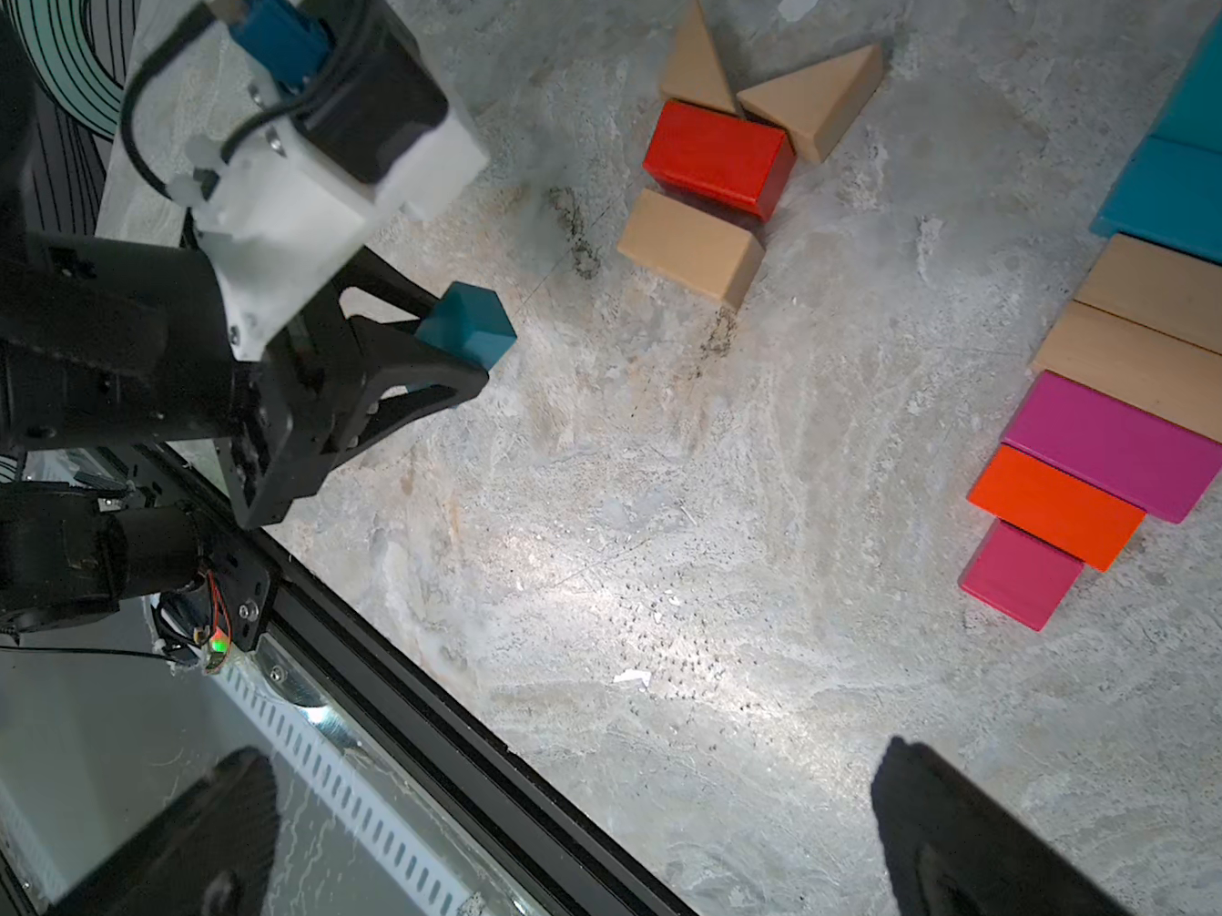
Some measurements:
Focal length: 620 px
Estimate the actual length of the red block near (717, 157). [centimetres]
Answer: approx. 6.4 centimetres
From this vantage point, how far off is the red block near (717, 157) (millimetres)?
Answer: approx. 278 millimetres
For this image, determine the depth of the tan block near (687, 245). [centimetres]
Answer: approx. 28.1 centimetres
